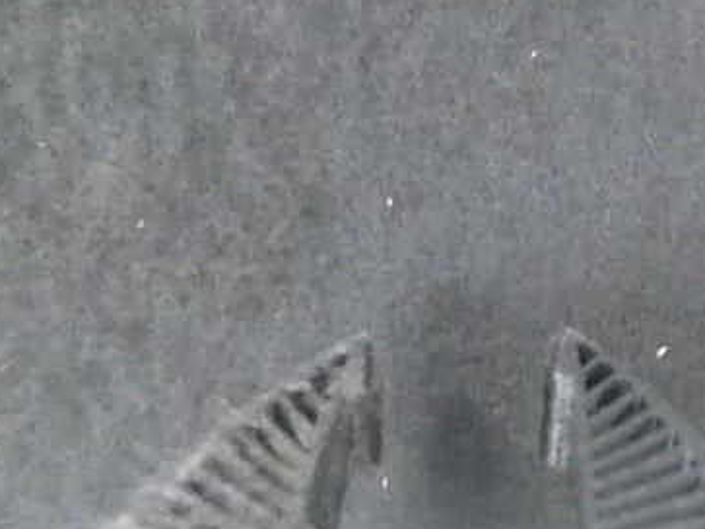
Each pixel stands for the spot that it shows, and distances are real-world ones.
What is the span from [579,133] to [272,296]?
0.05m

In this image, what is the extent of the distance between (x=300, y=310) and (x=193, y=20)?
0.05m

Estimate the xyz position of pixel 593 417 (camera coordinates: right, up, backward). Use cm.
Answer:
(3.0, -1.9, -10.8)

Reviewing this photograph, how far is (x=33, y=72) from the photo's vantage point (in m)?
0.14

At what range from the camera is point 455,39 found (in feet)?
0.45

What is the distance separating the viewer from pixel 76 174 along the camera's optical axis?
0.14 m

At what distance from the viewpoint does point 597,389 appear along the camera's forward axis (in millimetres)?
111

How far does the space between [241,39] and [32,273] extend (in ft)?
0.16

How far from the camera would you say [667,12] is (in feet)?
0.43

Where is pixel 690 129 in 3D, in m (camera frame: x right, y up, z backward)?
(0.052, 0.021, -0.131)

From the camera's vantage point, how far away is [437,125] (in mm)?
135

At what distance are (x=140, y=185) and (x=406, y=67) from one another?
0.148 feet

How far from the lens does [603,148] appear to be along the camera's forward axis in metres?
0.13

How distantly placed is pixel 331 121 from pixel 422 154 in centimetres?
1.5

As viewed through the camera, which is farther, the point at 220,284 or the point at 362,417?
the point at 220,284

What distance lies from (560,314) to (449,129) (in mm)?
33

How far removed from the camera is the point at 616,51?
0.435 feet

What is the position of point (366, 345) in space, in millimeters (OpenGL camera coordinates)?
(2, -11, -120)

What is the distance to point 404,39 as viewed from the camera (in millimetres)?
137

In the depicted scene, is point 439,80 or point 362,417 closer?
point 362,417
